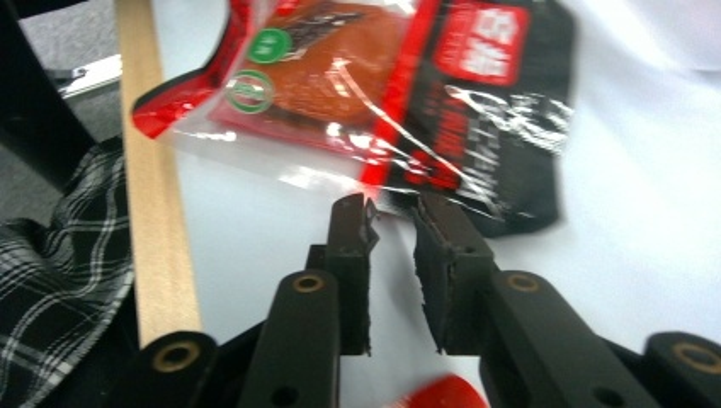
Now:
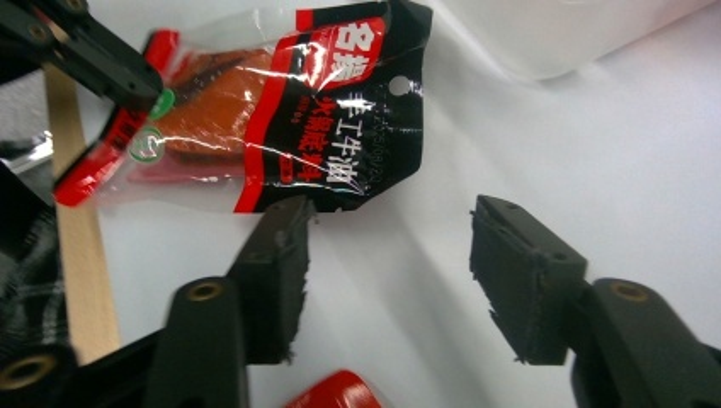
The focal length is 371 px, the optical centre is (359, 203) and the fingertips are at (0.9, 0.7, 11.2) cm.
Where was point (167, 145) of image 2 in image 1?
[276, 97]
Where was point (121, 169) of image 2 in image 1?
[212, 111]
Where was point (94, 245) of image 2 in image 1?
[164, 191]
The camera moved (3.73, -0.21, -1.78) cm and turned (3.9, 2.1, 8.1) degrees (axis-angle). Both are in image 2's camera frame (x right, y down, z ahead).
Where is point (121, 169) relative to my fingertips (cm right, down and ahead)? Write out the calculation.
In image 1: (212, 111)
Lens distortion: small
Without the rotation = (212, 111) rotated by (-3.9, -2.1, -8.1) degrees = (188, 159)
Parallax in x = 188 - 121 = 67 px
Pixels from centre = 188 - 359 = -171 px
Depth = (focal length * move right - pixels from centre * move ahead) / parallax = (371 * 3.73 - (-171) * (-1.78)) / 67 = (1383.83 - 304.38) / 67 = 1079.45 / 67 = 16.1 cm
Right of the camera = (x - centre x) * depth / focal length = (121 - 359) * 16.1 / 371 = -10.3 cm
Down from the camera = (y - centre y) * depth / focal length = (169 - 203) * 16.1 / 371 = -1.5 cm
Offset = (right, down, depth) - fingertips = (-10.3, -1.5, 16.1) - (0.9, 0.7, 11.2) = (-11.2, -2.2, 4.9) cm
Between the fingers? no
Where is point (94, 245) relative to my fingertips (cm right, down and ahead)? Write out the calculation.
In image 1: (164, 191)
Lens distortion: small
Without the rotation = (164, 191) rotated by (-3.9, -2.1, -8.1) degrees = (148, 245)
Parallax in x = 148 - 94 = 54 px
Pixels from centre = 148 - 359 = -211 px
Depth = (focal length * move right - pixels from centre * move ahead) / parallax = (371 * 3.73 - (-211) * (-1.78)) / 54 = (1383.83 - 375.58) / 54 = 1008.25 / 54 = 18.7 cm
Right of the camera ≈ -13.5 cm
Down from the camera ≈ 2.1 cm
Offset = (right, down, depth) - fingertips = (-13.5, 2.1, 18.7) - (0.9, 0.7, 11.2) = (-14.4, 1.4, 7.5) cm
Between the fingers? no
